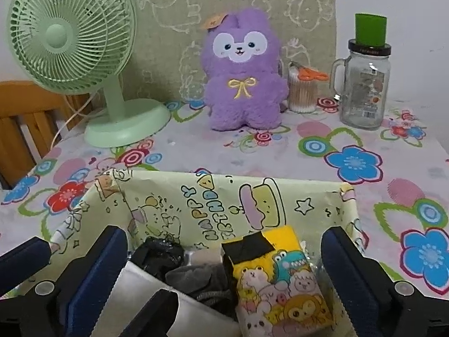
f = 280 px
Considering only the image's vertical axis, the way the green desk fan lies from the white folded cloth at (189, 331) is up.
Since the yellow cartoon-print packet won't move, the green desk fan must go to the right in the image to meet it.
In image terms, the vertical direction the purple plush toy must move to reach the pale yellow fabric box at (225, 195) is down.
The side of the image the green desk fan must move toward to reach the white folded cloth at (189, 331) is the right.
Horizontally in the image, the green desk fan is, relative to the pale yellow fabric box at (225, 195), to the left.
